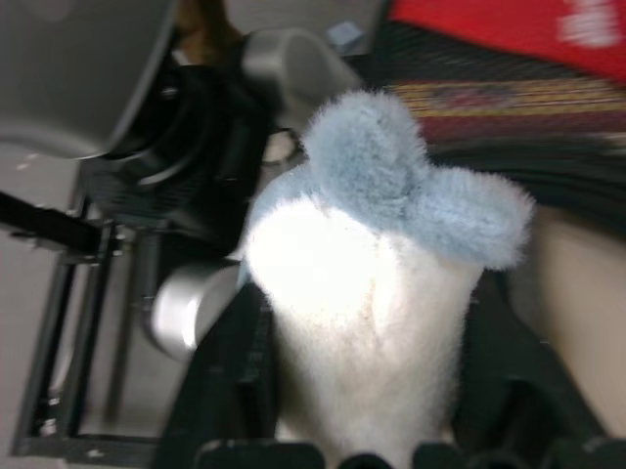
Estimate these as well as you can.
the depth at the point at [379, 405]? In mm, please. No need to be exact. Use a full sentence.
Relative to the camera, the point at [379, 405] sits at a depth of 70 millimetres.
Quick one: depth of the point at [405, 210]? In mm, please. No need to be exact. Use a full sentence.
The point at [405, 210] sits 62 millimetres from the camera.
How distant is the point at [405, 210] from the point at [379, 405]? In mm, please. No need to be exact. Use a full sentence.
The distance of the point at [379, 405] from the point at [405, 210] is about 36 millimetres.
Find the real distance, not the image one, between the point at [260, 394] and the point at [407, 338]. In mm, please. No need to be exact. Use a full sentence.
The vector from the point at [260, 394] to the point at [407, 338] has a length of 26 millimetres.
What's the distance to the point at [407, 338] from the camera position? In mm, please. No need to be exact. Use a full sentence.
In this image, the depth of the point at [407, 338] is roughly 66 millimetres.
